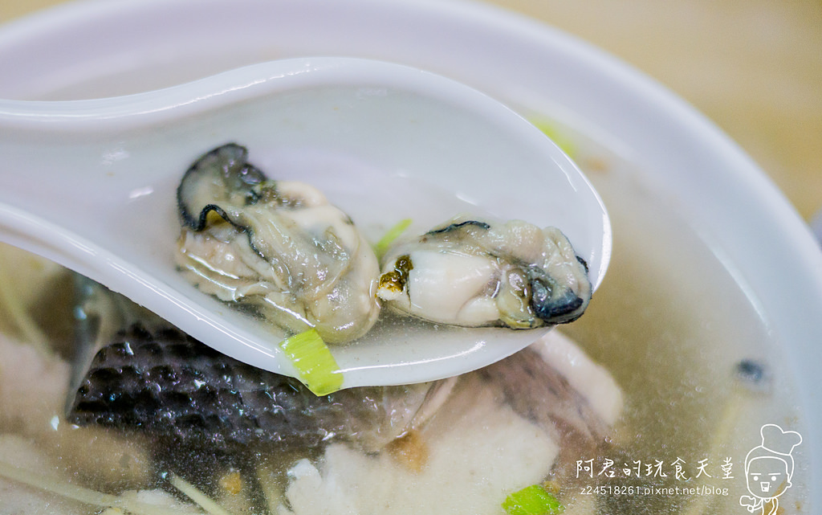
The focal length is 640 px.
Input: Please tell me how long the cooked oyster near (x=486, y=275) is.
Output: 3.0 centimetres.
Input: Grasp planning: width of the cooked oyster near (x=486, y=275)?
Output: 1.5 centimetres.
Input: What is the Euclidean distance between the cooked oyster near (x=486, y=275) and the green onion slice near (x=313, y=362)?
Output: 2.7 centimetres.
